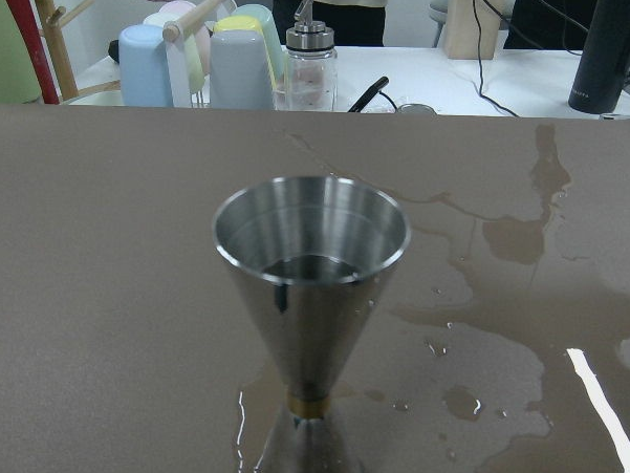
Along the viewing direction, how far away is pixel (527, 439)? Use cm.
19.7 cm
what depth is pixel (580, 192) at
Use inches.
14.2 in
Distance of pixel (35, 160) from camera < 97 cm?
Yes
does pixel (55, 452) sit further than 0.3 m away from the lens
No
